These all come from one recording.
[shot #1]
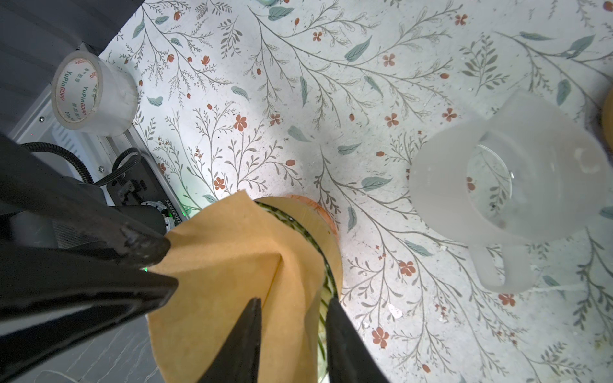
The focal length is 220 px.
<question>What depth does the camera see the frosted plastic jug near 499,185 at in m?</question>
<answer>0.22 m</answer>
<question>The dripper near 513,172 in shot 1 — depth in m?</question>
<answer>0.22 m</answer>
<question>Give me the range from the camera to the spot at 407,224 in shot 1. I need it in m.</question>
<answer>0.23 m</answer>
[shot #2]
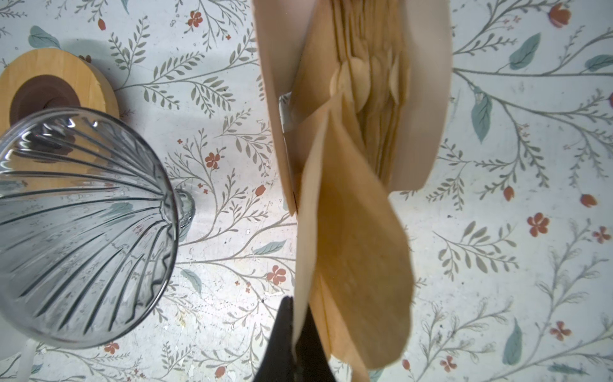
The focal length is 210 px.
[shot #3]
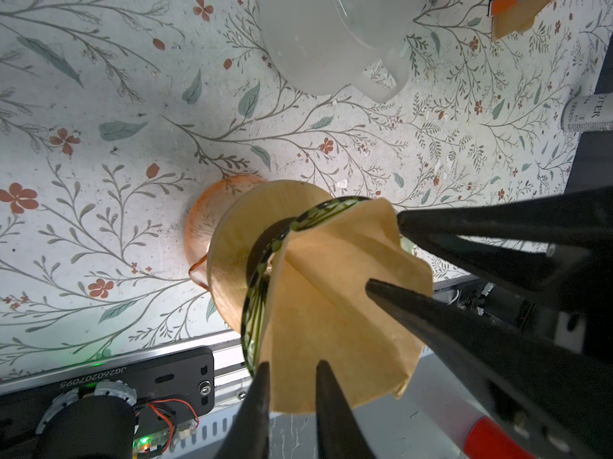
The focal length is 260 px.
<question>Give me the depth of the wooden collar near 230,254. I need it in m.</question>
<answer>0.14 m</answer>
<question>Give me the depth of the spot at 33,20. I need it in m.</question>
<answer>0.15 m</answer>
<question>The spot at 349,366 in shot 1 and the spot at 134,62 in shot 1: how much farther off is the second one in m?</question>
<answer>0.24 m</answer>
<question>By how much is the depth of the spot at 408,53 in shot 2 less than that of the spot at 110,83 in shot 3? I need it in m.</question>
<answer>0.10 m</answer>
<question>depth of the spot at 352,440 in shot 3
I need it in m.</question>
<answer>0.06 m</answer>
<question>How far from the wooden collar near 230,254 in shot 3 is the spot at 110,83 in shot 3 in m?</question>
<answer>0.15 m</answer>
